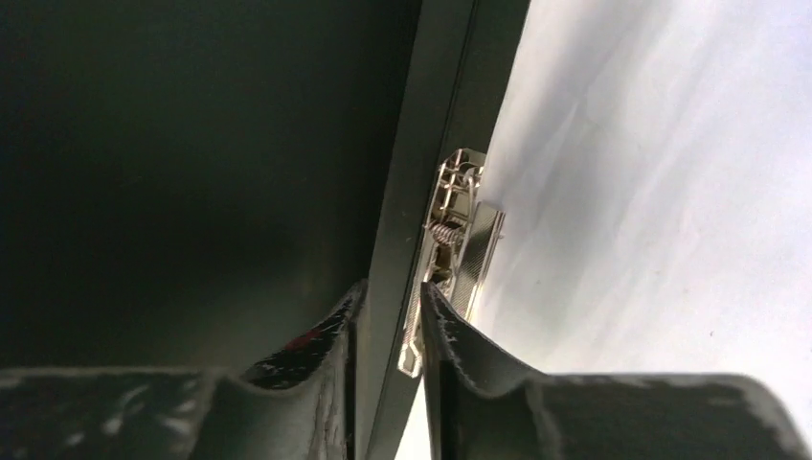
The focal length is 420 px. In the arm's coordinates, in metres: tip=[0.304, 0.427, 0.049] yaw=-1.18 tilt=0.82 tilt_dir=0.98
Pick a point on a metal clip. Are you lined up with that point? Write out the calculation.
Metal clip: at (463, 222)
Where the gripper would land if lowered straight down: (417, 276)
Gap right in the image ≈ 0.017 m
Gap up in the image ≈ 0.022 m
Image right, in the arm's axes = (cos(yaw), sin(yaw)) = (cos(-1.18), sin(-1.18)) = (0.381, -0.925)
Image up, in the arm's axes = (-sin(yaw), cos(yaw)) = (0.925, 0.381)
Move = gap right × image right + gap up × image up = 0.017 × (0.381, -0.925) + 0.022 × (0.925, 0.381) = (0.027, -0.007) m
New position = tip + move = (0.304, 0.427) + (0.027, -0.007) = (0.331, 0.420) m
Length of the move = √(0.027² + (-0.007)²) = 0.028 m
Lined up (within 0.02 m)? 0.028 ≥ 0.02, so no
